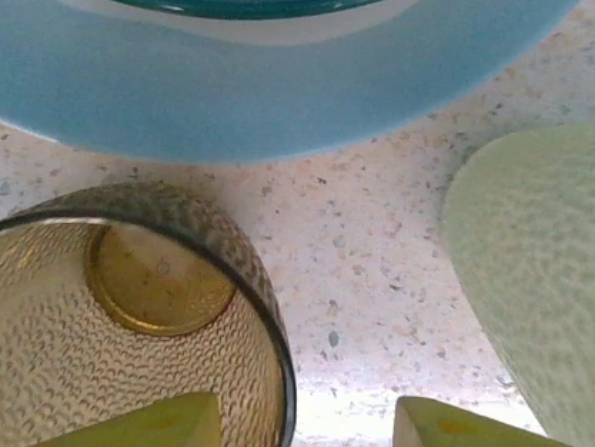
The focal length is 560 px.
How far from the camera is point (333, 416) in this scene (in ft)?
0.636

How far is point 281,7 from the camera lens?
0.376ft

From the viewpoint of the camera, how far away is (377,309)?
0.605 ft

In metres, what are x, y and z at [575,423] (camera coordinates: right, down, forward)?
(0.041, 0.030, 0.082)

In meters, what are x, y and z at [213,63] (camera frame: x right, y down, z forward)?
(-0.021, -0.041, 0.141)

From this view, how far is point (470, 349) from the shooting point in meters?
0.190

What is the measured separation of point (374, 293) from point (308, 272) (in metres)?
0.023

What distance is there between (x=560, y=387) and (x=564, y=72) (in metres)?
0.117

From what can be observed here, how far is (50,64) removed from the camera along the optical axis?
0.450 feet

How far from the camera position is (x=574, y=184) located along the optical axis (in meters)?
0.099

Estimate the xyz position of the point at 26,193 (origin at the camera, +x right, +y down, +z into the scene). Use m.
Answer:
(-0.082, -0.009, 0.168)

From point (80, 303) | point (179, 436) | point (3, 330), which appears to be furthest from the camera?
point (80, 303)

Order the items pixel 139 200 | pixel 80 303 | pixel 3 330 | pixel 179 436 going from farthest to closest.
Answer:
pixel 80 303, pixel 3 330, pixel 139 200, pixel 179 436

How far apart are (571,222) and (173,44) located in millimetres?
101

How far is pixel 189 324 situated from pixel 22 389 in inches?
2.28

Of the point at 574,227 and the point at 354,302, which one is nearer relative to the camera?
the point at 574,227

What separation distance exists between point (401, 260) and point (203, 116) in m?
0.080

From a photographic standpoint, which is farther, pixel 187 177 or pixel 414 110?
pixel 187 177

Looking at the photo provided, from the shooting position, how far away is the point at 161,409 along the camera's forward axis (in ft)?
0.273

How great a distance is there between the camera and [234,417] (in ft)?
0.444

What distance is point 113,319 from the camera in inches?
6.90

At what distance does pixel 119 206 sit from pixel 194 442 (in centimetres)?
4.2

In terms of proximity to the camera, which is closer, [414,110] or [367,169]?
[414,110]
